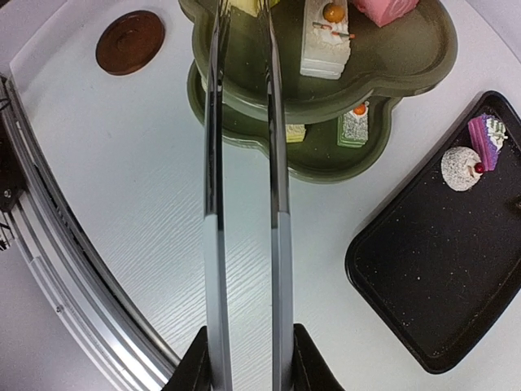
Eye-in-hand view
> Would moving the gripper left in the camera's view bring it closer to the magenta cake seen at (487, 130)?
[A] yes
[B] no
[B] no
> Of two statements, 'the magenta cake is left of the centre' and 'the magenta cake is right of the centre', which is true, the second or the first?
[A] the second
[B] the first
[A] the second
